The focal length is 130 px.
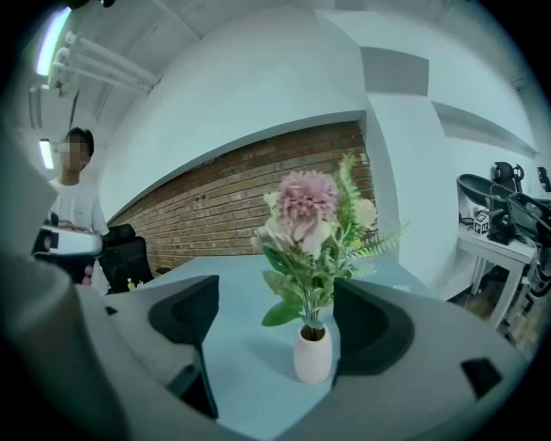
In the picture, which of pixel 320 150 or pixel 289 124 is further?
pixel 320 150

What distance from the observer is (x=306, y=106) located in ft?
1.649

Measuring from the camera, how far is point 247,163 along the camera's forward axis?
75.3 centimetres

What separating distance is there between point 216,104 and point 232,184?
52.7cm

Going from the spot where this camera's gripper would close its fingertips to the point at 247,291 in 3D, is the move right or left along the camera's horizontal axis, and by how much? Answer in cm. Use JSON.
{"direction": "left", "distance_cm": 9.0}

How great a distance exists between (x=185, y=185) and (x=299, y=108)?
3.140 ft

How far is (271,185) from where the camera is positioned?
0.731 m

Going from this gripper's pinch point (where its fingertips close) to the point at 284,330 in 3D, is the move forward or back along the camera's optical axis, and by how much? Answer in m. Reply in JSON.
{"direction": "forward", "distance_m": 0.139}

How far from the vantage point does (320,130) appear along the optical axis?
622 millimetres

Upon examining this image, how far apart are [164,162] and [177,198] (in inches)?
12.41

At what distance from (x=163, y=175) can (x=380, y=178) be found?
4.592ft

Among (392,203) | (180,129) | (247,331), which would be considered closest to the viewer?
(247,331)

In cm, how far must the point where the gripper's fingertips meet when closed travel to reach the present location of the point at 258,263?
59.2

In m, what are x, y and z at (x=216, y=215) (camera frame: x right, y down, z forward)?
(-0.398, -0.001, 0.852)

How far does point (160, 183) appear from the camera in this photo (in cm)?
89.2

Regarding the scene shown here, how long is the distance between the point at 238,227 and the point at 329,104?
2.768 ft

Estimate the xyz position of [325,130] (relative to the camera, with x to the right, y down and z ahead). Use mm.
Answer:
(279, -472, 616)

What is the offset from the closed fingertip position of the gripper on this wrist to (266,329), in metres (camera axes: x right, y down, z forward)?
(-0.012, 0.221, 0.148)

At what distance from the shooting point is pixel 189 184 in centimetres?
89.3

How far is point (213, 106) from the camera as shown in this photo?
24.48 inches

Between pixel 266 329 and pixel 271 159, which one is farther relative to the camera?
pixel 271 159

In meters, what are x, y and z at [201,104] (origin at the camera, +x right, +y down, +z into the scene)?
(-0.494, -0.750, 0.645)

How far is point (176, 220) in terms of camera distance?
3.205ft

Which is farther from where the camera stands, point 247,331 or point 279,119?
point 279,119

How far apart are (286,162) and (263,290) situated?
0.635 m

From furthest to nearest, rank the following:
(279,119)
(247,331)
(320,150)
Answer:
1. (320,150)
2. (279,119)
3. (247,331)

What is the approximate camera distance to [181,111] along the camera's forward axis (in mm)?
697
